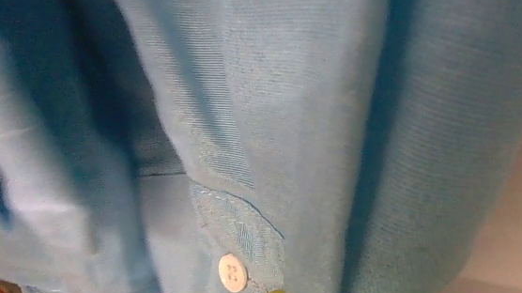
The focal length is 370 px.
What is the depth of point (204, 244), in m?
0.155
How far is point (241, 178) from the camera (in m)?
0.122
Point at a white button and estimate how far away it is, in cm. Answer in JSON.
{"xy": [232, 272], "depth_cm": 14.8}
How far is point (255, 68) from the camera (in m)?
0.097
